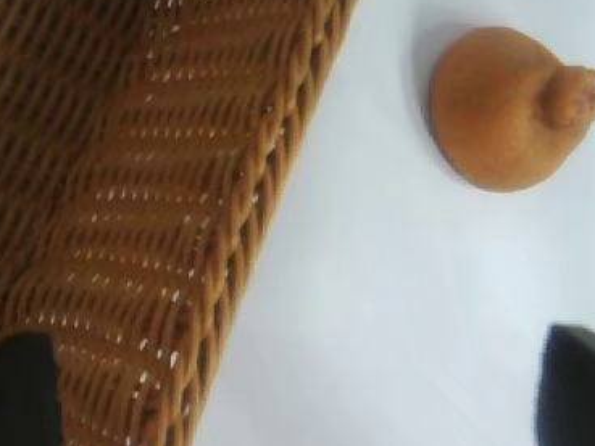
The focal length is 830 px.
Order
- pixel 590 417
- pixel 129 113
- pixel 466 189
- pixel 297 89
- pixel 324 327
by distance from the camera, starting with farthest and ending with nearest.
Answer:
pixel 466 189
pixel 324 327
pixel 129 113
pixel 297 89
pixel 590 417

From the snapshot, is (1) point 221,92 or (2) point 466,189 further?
(2) point 466,189

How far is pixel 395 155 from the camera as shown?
396 mm

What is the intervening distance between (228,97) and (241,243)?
0.171 feet

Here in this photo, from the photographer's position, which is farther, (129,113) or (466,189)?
(466,189)

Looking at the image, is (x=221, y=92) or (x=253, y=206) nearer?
(x=253, y=206)

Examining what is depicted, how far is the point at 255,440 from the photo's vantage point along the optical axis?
0.34 m

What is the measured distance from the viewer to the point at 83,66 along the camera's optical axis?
11.23 inches

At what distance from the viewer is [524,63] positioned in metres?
0.38

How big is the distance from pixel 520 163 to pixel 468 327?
0.293 feet

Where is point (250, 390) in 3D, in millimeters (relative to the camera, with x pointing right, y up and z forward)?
(-19, -69, 344)

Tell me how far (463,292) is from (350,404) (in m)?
0.09

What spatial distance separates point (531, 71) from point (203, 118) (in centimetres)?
19.2

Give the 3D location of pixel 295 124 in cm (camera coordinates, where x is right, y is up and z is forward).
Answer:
(0.0, 2.6, 22.2)

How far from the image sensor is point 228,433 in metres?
0.34

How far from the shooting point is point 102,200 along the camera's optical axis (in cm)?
26.6

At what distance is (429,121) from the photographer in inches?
16.19

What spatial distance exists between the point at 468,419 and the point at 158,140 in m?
0.25

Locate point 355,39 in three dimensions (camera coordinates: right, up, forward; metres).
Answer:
(0.027, 0.085, 0.382)

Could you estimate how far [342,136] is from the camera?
0.38 m

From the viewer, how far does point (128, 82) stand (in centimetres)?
28.9

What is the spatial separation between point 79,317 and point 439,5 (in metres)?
0.26

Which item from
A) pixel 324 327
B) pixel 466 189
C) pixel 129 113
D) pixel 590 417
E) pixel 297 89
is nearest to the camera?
pixel 590 417
